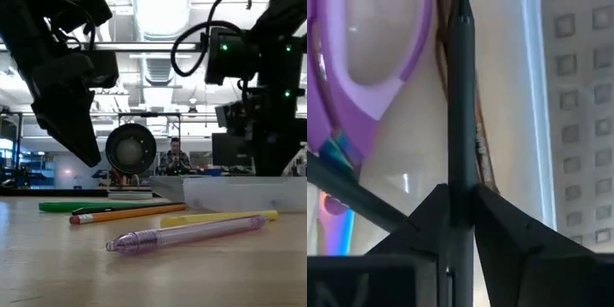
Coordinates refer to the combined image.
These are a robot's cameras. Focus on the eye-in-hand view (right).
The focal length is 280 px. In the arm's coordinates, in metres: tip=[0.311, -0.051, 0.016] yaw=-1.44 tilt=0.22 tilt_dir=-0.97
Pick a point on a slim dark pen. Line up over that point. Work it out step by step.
Slim dark pen: pixel (461, 111)
Where the gripper would land: (452, 178)
Error right in the picture ≈ -0.003 m
Error up in the picture ≈ 0.034 m
Picture right, in the arm's axes = (cos(yaw), sin(yaw)) = (cos(-1.44), sin(-1.44)) = (0.130, -0.991)
Picture up, in the arm's axes = (-sin(yaw), cos(yaw)) = (0.991, 0.130)
Move = error right * picture right + error up * picture up = -0.003 * (0.130, -0.991) + 0.034 * (0.991, 0.130) = (0.033, 0.007) m
Goal = tip + move = (0.311, -0.051) + (0.033, 0.007) = (0.344, -0.044) m
Distance to move = sqrt(0.033^2 + 0.007^2) = 0.034 m
Lined up before moving (within 0.02 m)? 0.034 >= 0.02, so no
